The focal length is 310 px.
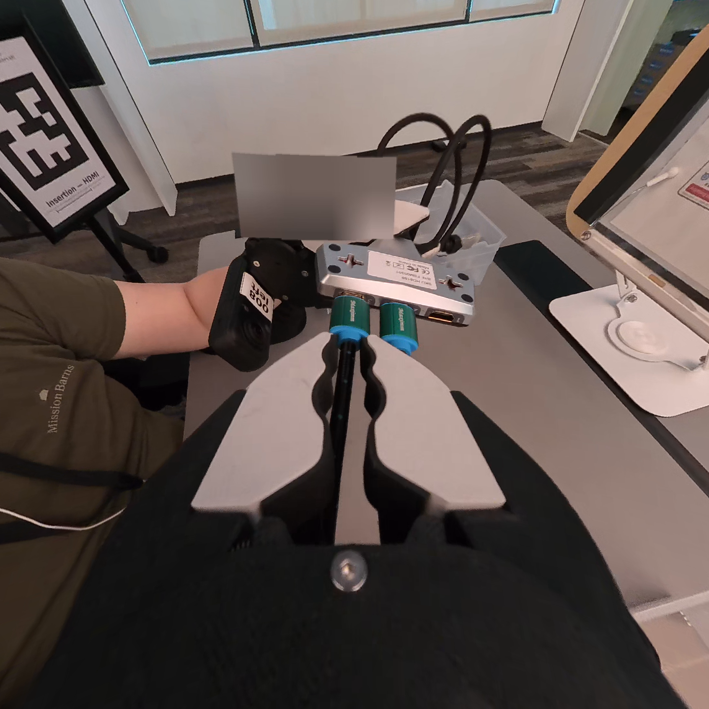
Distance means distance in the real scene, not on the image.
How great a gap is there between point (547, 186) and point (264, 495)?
2896 millimetres

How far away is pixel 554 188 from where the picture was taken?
2.22 m

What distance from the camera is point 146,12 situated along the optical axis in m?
1.87

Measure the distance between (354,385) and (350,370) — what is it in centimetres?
31.9

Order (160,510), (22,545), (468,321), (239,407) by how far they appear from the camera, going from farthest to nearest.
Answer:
(22,545), (468,321), (239,407), (160,510)

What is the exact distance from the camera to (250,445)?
7.7 centimetres

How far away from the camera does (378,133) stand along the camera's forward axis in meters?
2.62

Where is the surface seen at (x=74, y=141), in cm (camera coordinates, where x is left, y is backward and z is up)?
(60.9, -66.9, 46.1)

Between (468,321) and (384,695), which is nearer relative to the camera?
(384,695)

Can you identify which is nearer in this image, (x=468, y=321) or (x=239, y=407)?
(x=239, y=407)

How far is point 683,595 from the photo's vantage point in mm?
288

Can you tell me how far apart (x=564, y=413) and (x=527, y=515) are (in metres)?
0.42

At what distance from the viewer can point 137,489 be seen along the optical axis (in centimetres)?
36.0

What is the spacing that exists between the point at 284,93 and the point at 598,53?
7.791 ft

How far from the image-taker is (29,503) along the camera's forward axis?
0.887 ft

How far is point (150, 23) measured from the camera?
1908mm

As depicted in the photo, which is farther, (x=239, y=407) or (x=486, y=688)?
(x=239, y=407)

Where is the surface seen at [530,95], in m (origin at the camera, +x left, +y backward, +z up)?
(-1.554, -2.735, 2.282)

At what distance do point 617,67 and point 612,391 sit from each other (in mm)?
3560

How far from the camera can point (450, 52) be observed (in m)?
2.36

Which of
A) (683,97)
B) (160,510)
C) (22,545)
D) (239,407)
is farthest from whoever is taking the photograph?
(683,97)

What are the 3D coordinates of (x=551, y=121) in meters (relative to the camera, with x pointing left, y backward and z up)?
(-1.795, -2.826, 2.128)

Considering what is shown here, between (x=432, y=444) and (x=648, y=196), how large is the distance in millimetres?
470
